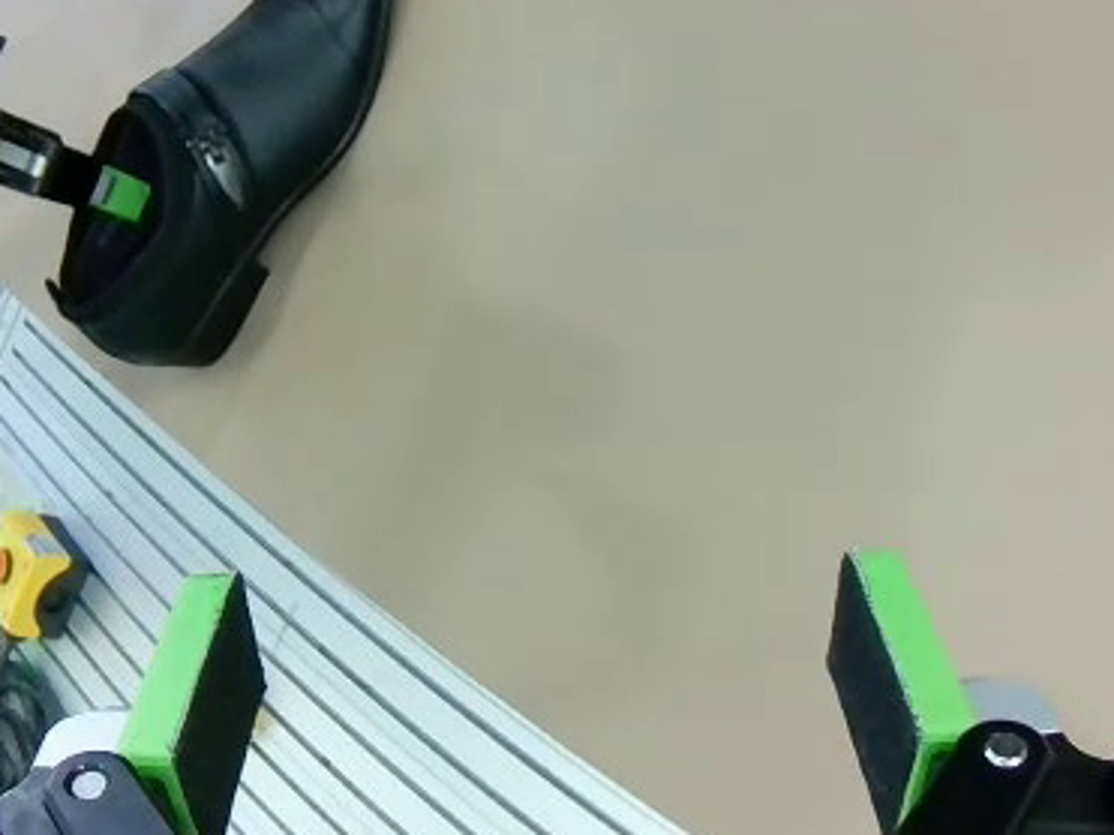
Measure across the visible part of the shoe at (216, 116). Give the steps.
Actual size ≈ 10.2 cm
Opposite edges: (153, 78), (320, 180)
Apparent size = √((320 - 153)² + (180 - 78)²) = 196 px
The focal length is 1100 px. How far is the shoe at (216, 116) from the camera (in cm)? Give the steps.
Distance from the camera = focal length · actual size / apparent size = 1100 · 10.2 / 196 = 57.2 cm
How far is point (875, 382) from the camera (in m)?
0.39
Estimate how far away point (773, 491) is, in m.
0.40
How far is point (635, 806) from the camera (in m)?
0.53
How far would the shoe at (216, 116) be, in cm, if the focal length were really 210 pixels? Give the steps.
Distance from the camera = focal length · actual size / apparent size = 210 · 10.2 / 196 = 10.9 cm
